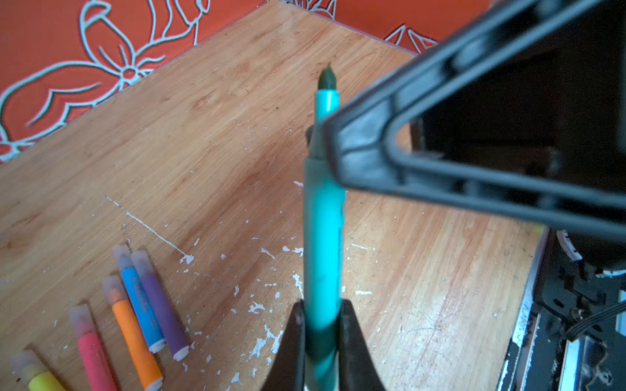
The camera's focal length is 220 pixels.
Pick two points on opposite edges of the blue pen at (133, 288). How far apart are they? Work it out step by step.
Real size ≈ 13.5 cm
Edges: (117, 246), (159, 350)
Apparent size = √((159 − 117)² + (350 − 246)²) = 112 px
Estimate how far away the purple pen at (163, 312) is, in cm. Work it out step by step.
Real size ≈ 13.4 cm
Edges: (138, 250), (183, 358)
Apparent size = √((183 − 138)² + (358 − 250)²) = 117 px
Distance from the camera = focal length × real size ÷ apparent size = 220 × 13.4 ÷ 117 = 25.2 cm
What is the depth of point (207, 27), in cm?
53.3
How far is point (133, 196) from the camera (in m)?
0.324
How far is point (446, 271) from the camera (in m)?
0.268
